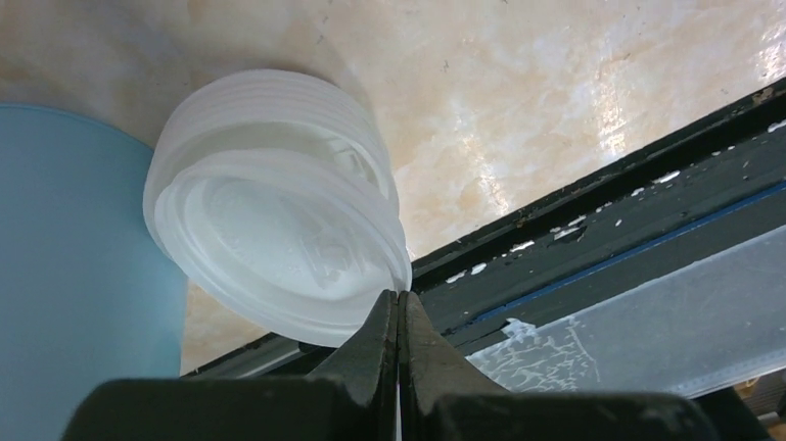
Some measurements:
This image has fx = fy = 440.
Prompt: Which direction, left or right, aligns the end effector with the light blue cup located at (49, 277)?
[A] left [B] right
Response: A

